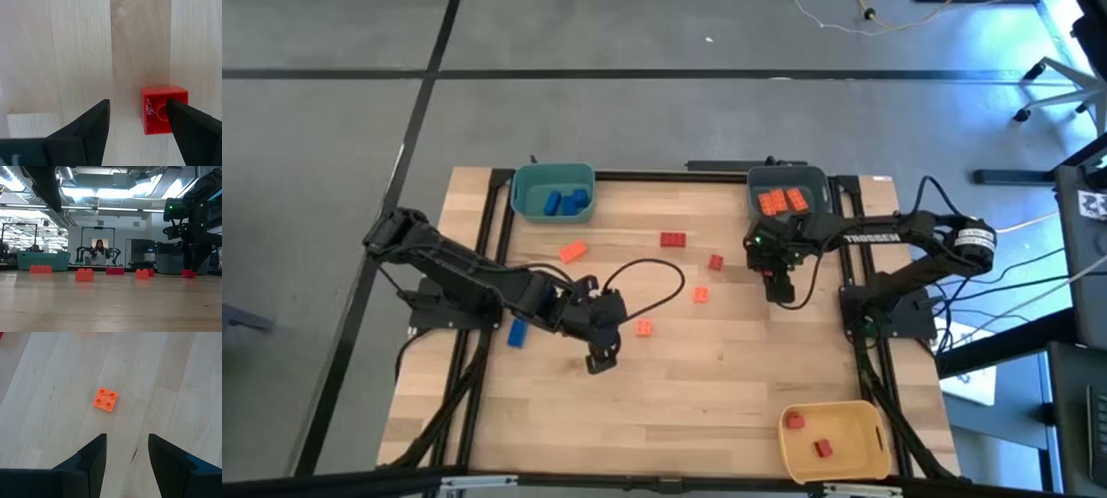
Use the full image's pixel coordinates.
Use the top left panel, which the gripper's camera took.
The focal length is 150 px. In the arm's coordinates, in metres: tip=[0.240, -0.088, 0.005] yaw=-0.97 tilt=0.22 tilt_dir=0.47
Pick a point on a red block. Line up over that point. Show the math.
Red block: at (164, 109)
Spot straight below the gripper: (135, 100)
Gap right in the picture ≈ 0.021 m
Gap up in the picture ≈ -0.005 m
Picture right, in the arm's axes = (cos(yaw), sin(yaw)) = (cos(-0.97), sin(-0.97)) = (0.565, -0.825)
Picture up, in the arm's axes = (-sin(yaw), cos(yaw)) = (0.825, 0.565)
Move = gap right * picture right + gap up * picture up = 0.021 * (0.565, -0.825) + (-0.005) * (0.825, 0.565) = (0.008, -0.020) m
New position = tip + move = (0.240, -0.088) + (0.008, -0.020) = (0.248, -0.108) m
Distance to move = sqrt(0.008^2 + (-0.020)^2) = 0.022 m
Lined up before the move (within 0.02 m)? 0.022 >= 0.02, so no
